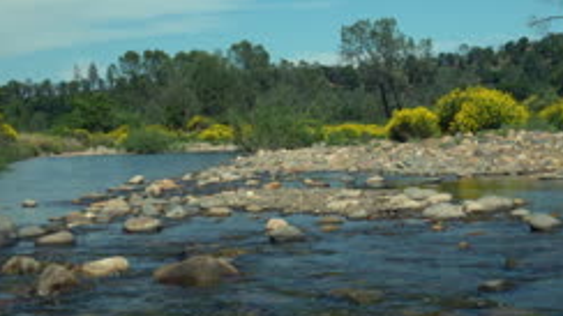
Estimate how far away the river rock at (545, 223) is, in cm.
732.6
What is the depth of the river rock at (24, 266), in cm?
657.0
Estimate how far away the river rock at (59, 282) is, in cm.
566.0
